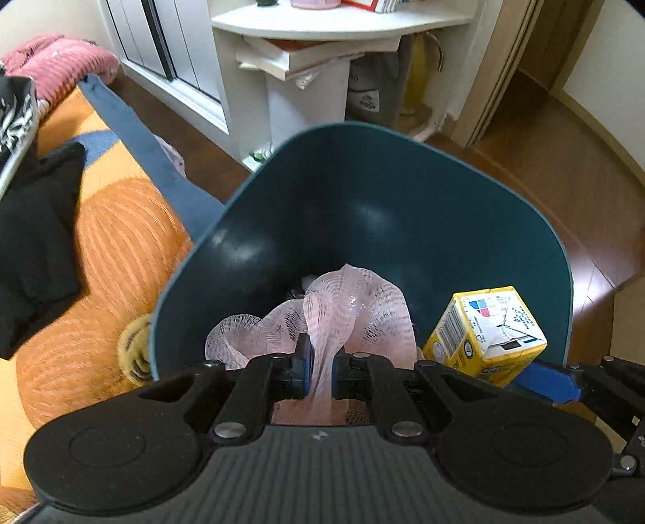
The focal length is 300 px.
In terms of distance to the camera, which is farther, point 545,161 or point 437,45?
point 545,161

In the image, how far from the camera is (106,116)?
0.927 feet

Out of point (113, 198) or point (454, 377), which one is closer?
point (454, 377)

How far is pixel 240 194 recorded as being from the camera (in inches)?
6.54

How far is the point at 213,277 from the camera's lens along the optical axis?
0.171 metres

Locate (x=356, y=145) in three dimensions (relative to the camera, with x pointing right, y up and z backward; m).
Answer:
(0.027, 0.093, -0.212)

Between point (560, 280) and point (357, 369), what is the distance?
16.1 centimetres

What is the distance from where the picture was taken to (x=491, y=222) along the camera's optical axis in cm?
20.8

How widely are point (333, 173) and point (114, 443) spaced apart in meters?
0.225

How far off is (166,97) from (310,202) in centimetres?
94.8

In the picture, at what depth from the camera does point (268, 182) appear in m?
0.188

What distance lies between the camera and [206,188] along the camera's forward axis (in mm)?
726

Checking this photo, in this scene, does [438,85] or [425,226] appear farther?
[438,85]

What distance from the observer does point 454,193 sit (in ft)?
0.692

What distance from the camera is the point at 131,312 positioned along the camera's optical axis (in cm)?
20.5

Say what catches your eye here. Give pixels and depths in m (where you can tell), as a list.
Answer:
- bin (363, 226): 0.289 m
- pink net (347, 306)

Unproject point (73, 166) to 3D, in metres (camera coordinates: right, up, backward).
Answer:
(-0.270, 0.114, -0.233)

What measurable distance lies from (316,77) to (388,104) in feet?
0.802
